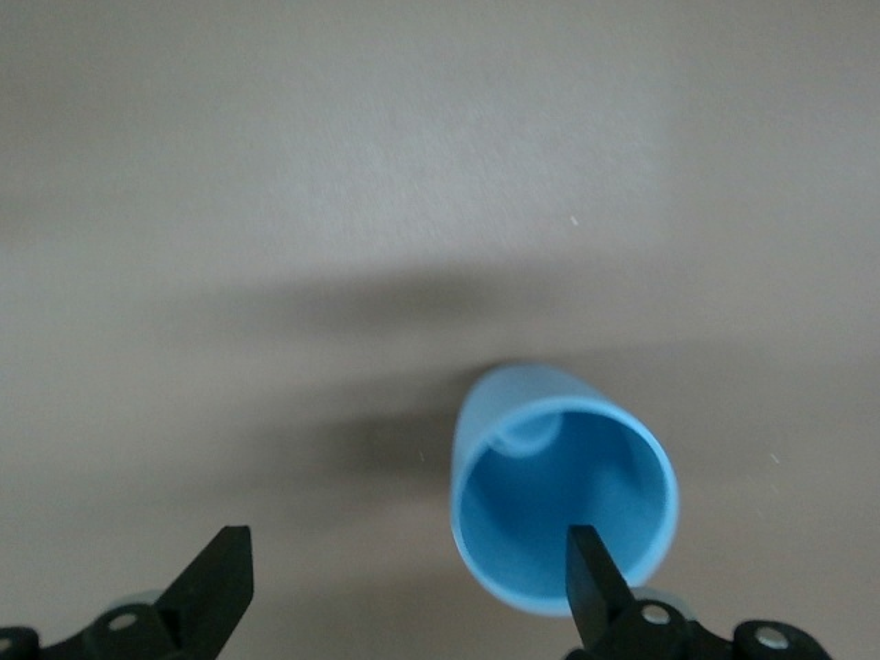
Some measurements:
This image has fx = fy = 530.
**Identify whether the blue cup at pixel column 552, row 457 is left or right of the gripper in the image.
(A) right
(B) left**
A

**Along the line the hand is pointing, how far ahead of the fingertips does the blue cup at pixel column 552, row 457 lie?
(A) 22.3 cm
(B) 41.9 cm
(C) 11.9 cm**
C

